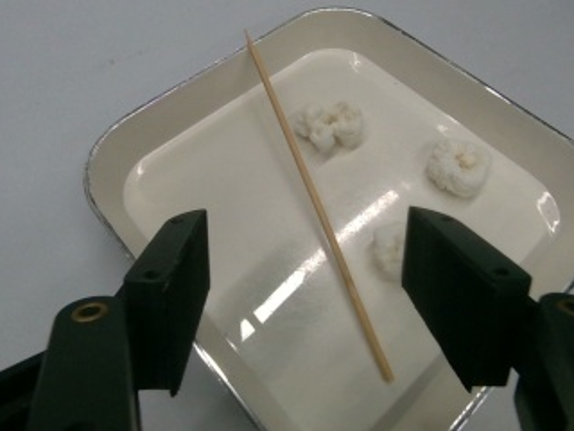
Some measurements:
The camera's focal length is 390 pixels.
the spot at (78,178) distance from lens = 16cm
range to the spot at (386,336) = 13cm
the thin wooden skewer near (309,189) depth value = 16cm
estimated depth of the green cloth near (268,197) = not in view
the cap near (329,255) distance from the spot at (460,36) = cap not visible
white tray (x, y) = (183,92)
